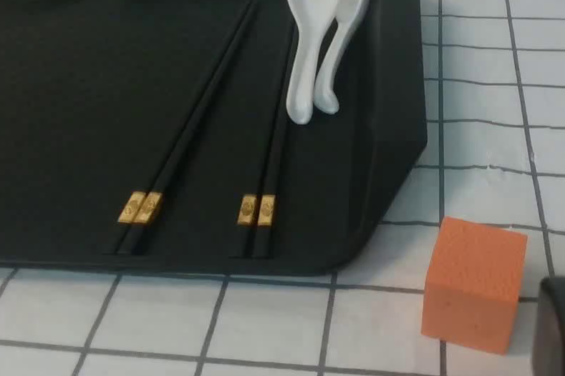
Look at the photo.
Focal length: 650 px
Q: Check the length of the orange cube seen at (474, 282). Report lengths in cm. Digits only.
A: 4.9
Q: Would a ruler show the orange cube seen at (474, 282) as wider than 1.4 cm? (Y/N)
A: Y
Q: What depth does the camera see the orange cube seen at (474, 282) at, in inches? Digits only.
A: 9.6
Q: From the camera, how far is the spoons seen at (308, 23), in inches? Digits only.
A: 16.5
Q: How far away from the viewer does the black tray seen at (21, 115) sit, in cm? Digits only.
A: 37.9
